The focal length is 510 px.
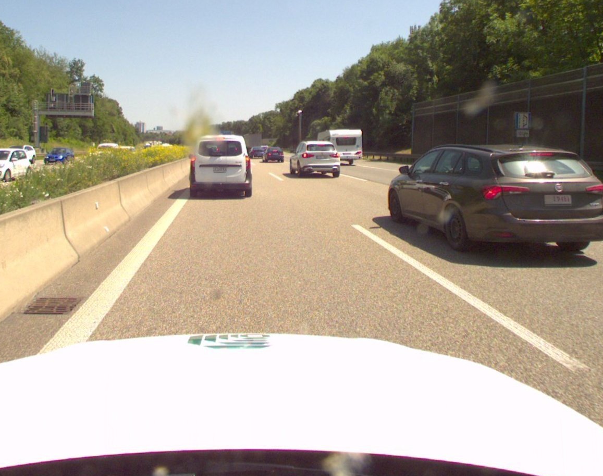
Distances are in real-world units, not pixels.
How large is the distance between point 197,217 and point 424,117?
3354 cm

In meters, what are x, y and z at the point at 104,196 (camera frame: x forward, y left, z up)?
(8.49, 3.48, 0.68)

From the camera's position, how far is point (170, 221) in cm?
990

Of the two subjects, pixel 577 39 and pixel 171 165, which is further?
pixel 577 39

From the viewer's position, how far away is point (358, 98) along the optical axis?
7773cm

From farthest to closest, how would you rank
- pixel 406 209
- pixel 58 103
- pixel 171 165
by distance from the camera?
pixel 58 103
pixel 171 165
pixel 406 209

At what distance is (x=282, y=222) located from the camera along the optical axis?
10.1m

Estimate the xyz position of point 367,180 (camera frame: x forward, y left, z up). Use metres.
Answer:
(21.42, -2.55, 2.40)

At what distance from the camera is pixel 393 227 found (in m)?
9.66

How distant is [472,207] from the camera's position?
22.9ft

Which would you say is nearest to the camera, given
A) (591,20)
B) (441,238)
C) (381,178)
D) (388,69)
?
(441,238)

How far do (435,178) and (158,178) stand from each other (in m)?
9.48

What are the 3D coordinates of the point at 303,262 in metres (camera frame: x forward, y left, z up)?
(6.69, 0.03, -0.29)

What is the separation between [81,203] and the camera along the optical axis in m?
7.09

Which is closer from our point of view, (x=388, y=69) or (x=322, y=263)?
(x=322, y=263)

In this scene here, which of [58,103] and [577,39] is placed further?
[58,103]

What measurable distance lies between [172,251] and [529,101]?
25.2 m

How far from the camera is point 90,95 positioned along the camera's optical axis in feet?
218

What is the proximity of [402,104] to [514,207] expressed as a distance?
6087 centimetres

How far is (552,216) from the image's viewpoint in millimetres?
6429

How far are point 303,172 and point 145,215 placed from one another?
1281 centimetres

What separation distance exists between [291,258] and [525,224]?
2.77 m

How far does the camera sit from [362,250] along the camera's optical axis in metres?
7.50
